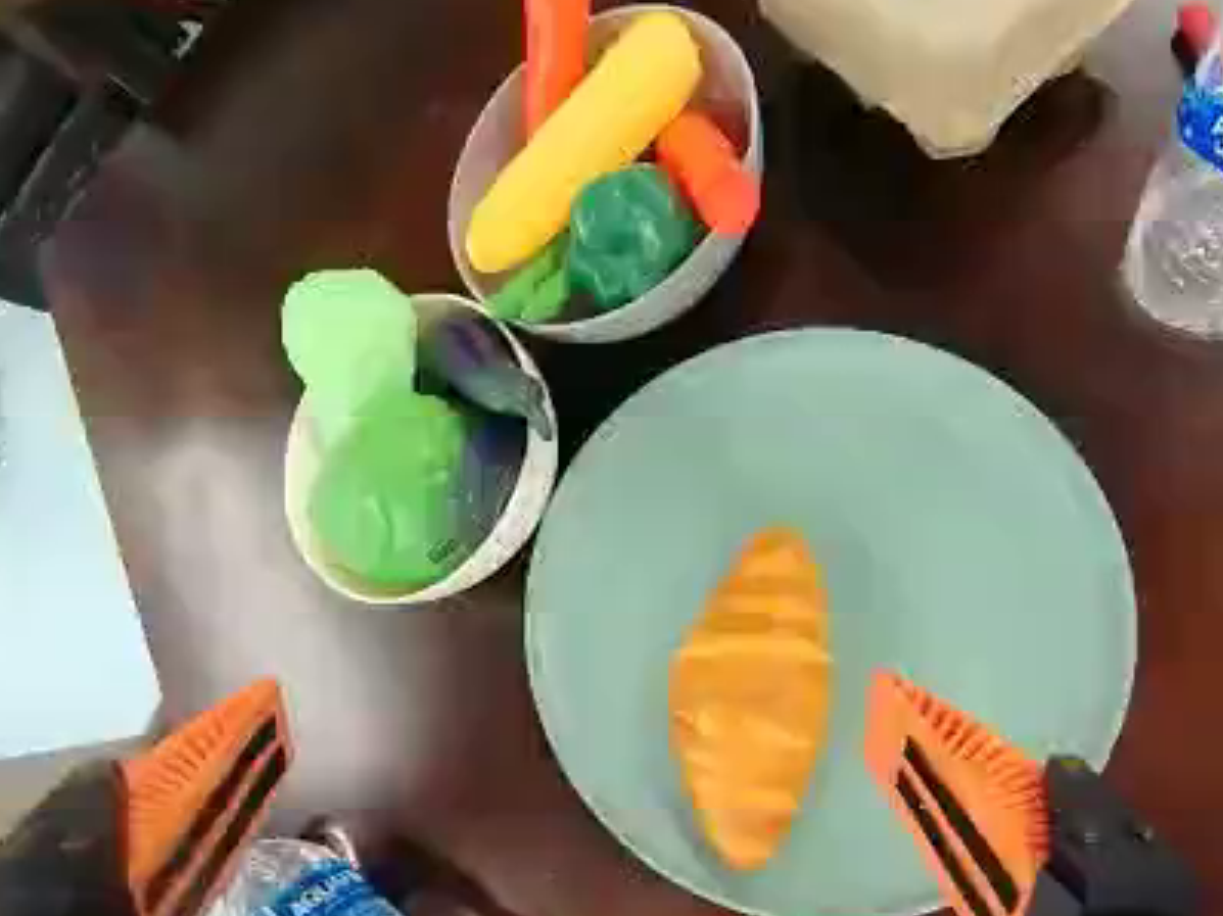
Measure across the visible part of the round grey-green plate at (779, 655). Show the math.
Real span: about 25.3 cm
Edges: (595, 812), (1050, 425)
Span in the image = sqrt((1050 - 595)^2 + (812 - 425)^2) = 597 px
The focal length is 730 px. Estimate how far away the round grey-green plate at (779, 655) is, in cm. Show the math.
Distance = focal length * real span / span in the image = 730 * 25.3 / 597 = 30.9 cm
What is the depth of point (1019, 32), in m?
0.27
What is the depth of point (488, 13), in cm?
49.6
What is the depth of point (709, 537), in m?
0.35
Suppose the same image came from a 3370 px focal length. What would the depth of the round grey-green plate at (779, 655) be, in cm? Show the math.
Distance = focal length * real span / span in the image = 3370 * 25.3 / 597 = 142.8 cm
